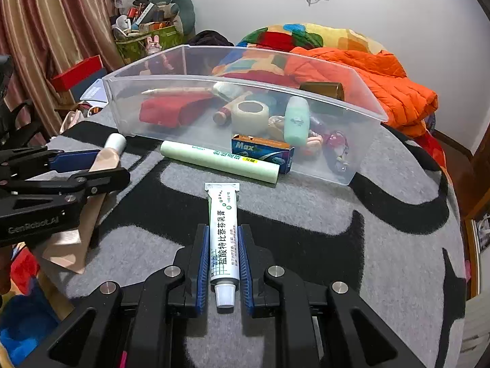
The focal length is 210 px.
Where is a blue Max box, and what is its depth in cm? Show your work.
Position in the image: (261, 151)
Endpoints: (231, 145), (292, 160)
Apparent size = √((292 - 231)² + (160 - 145)²) = 63 px
Real size ≈ 5.0 cm
Distance from the camera = focal length × real size / apparent size = 210 × 5.0 / 63 = 16.7 cm
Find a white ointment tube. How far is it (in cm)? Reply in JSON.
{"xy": [223, 226], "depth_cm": 11.9}
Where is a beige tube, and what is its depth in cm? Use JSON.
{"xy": [106, 157], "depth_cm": 17.0}
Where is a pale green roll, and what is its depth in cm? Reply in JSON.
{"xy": [221, 161], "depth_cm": 16.7}
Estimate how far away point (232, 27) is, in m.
1.450
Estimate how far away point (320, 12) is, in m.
1.061
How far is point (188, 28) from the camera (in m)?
1.477
